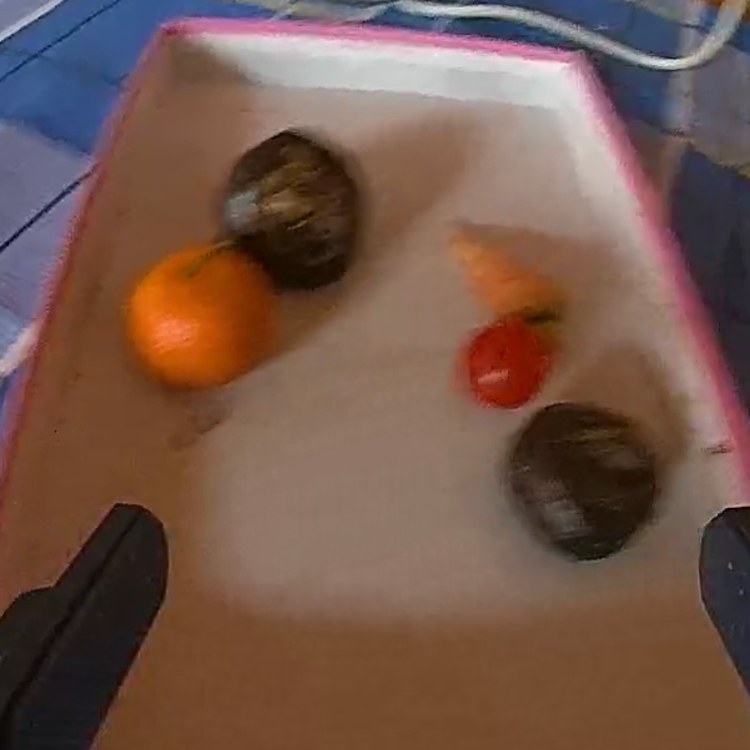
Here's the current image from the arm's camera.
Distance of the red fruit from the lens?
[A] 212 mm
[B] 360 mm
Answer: [A] 212 mm
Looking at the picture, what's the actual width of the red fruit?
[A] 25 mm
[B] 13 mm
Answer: [A] 25 mm
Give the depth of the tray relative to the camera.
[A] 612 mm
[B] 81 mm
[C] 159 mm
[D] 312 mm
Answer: [D] 312 mm
